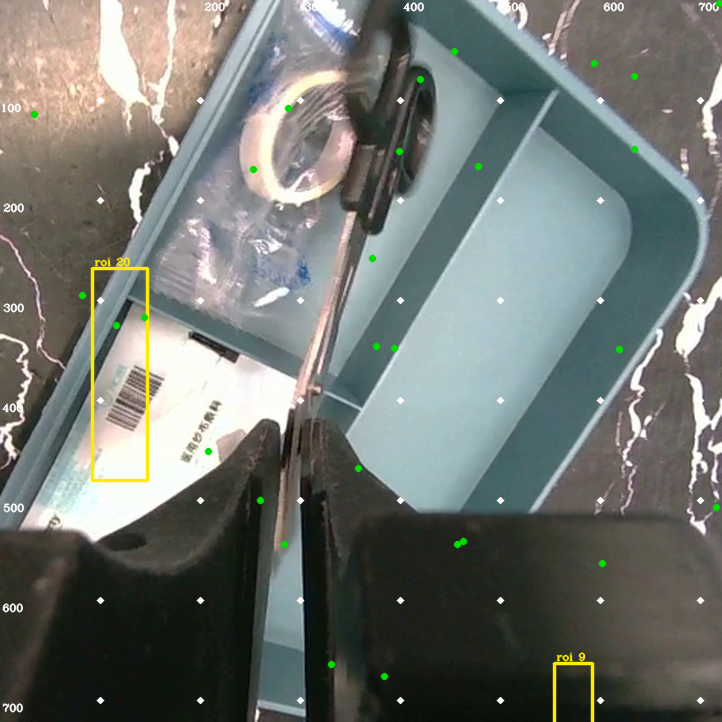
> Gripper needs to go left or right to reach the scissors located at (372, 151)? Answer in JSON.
{"estimate": "right"}
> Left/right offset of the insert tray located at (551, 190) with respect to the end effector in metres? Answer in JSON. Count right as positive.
{"right_m": 0.085}
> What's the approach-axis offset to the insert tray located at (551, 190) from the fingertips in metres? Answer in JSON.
{"estimate_m": 0.085}
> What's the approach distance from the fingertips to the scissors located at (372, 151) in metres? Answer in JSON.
{"estimate_m": 0.059}
